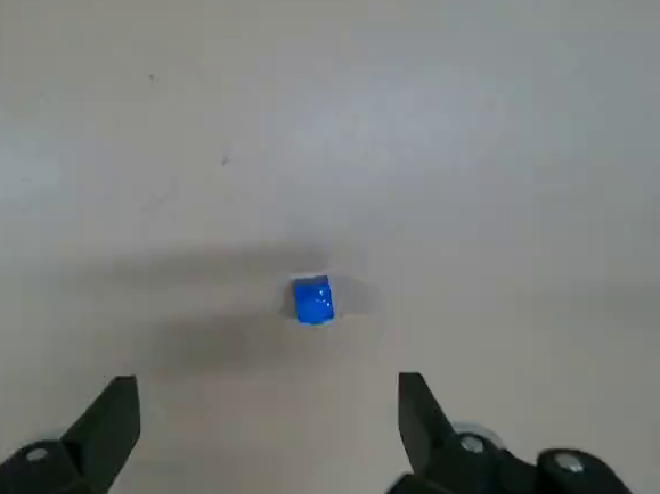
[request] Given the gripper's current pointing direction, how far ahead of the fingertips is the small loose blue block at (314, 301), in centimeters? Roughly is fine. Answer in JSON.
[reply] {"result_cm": 20}
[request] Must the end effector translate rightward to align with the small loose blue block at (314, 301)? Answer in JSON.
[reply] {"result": true}
